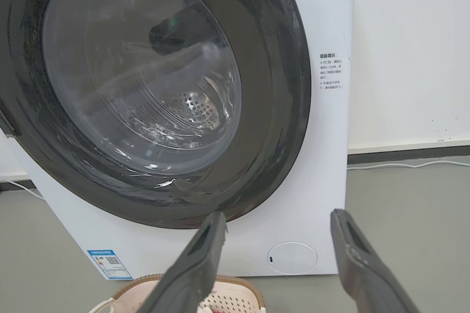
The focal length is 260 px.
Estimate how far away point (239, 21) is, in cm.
29.2
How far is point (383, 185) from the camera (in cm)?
82.1
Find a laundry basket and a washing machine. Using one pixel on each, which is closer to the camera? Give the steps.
Laundry basket: pixel (235, 299), depth ≈ 49.4 cm
Washing machine: pixel (166, 84), depth ≈ 39.1 cm
Compare the depths: 39.1 < 49.4
Closer: washing machine
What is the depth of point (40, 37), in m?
0.340
